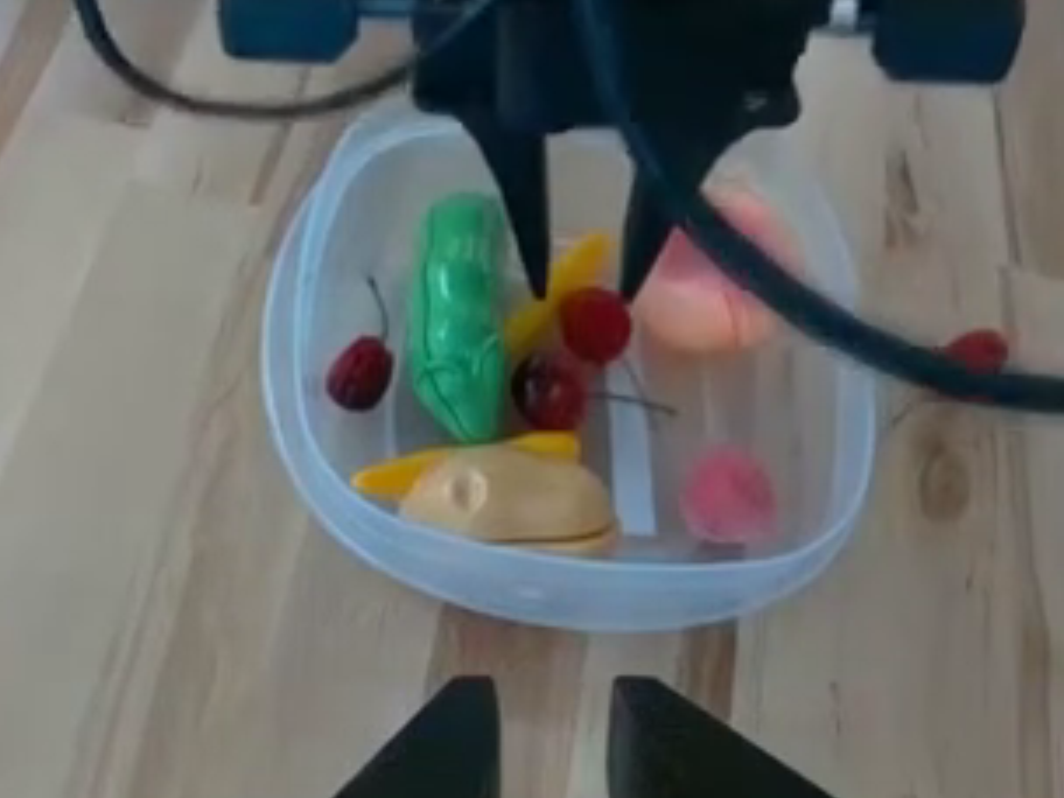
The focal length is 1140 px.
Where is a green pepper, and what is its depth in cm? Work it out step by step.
Location: (456, 365)
Edges: (411, 318), (498, 318)
Size in the image = 498 − 411 = 87 px
Physical size ≈ 2.6 cm
Distance from the camera = focal length × physical size / size in the image = 1140 × 2.6 / 87 = 34.1 cm
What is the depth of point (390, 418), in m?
0.348
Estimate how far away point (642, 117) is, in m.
0.251
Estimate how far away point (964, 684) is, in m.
0.337
